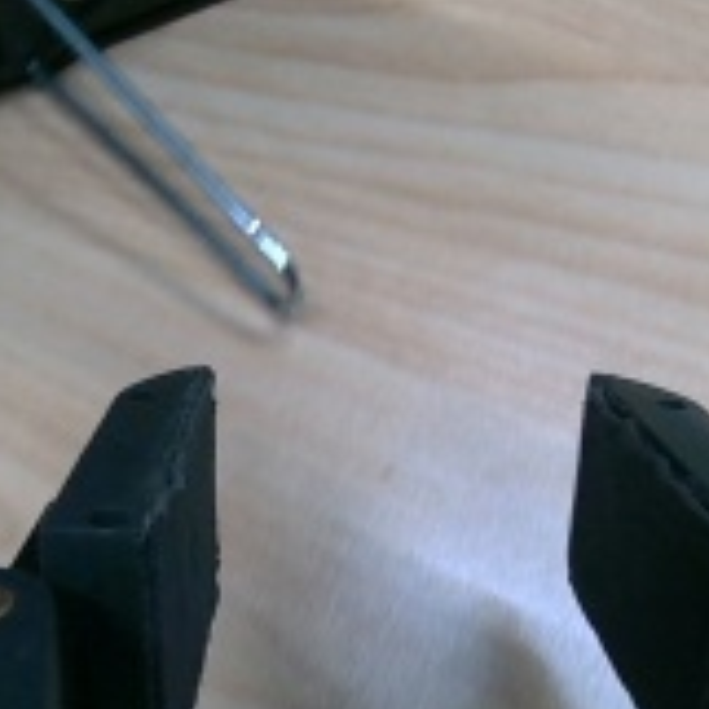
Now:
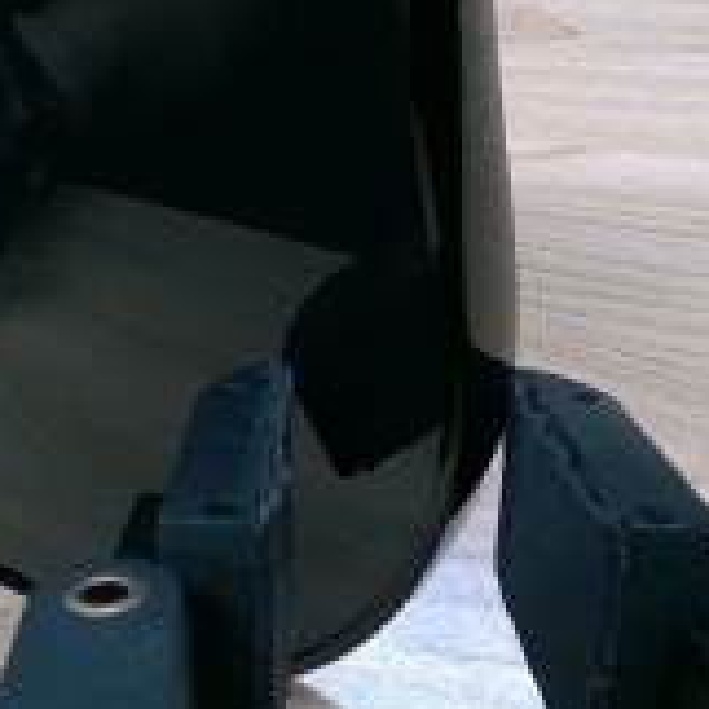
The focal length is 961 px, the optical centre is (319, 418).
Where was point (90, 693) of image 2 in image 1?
on the gripper
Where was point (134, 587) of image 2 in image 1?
on the gripper
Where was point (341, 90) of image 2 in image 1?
out of view
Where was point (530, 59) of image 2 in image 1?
out of view
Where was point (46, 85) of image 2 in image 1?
out of view
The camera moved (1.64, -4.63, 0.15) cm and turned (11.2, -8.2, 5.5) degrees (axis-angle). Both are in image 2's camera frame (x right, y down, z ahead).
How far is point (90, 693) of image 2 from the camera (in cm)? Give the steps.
Match in image 1: it moves with the camera, so can't triangulate
Depth: about 6.0 cm
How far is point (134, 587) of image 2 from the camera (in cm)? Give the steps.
Match in image 1: it moves with the camera, so can't triangulate
Depth: about 7.1 cm
